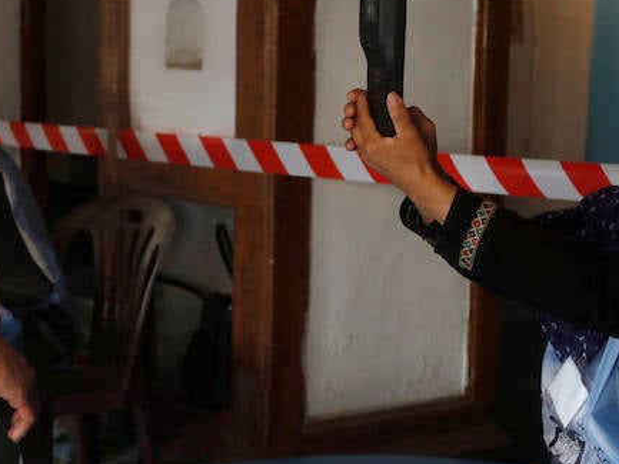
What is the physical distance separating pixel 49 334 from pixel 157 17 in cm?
111

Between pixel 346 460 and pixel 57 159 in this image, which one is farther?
pixel 57 159

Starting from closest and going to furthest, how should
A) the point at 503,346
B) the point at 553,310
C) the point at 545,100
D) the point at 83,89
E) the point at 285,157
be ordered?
the point at 553,310 → the point at 285,157 → the point at 503,346 → the point at 545,100 → the point at 83,89

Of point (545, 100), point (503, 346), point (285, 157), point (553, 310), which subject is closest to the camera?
point (553, 310)

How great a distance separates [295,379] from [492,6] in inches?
51.8

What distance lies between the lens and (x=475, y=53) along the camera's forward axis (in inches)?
164

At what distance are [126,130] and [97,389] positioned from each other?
1.11 m

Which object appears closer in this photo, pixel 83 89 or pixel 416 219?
pixel 416 219

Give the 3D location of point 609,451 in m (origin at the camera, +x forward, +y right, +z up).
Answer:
(2.13, 0.48, -0.35)

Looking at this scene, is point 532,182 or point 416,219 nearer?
point 416,219

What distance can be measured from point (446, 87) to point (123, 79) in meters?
1.11

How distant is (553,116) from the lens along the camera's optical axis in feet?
30.8

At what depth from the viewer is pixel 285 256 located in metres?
3.92

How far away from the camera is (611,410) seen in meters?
2.15

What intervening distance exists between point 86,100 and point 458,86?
24.6 feet

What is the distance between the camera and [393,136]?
1881mm

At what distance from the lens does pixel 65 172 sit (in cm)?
1062

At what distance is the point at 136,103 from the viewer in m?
4.46

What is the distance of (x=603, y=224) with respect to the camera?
240 centimetres

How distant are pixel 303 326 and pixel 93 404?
0.69 meters

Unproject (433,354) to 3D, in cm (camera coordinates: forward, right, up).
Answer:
(428, 40, -39)

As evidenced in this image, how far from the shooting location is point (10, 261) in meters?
3.76

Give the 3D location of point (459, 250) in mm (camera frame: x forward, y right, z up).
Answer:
(1941, 219, -27)
